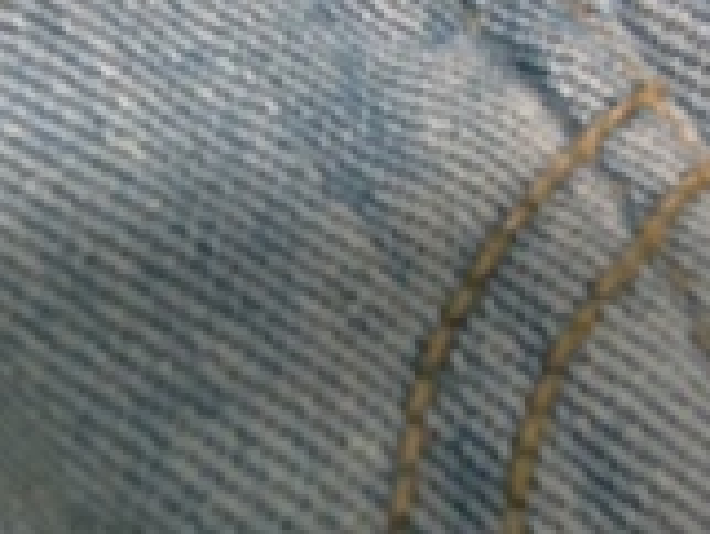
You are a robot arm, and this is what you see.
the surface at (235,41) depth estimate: 58 millimeters.
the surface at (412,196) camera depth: 63 millimeters.
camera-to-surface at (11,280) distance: 55 millimeters.
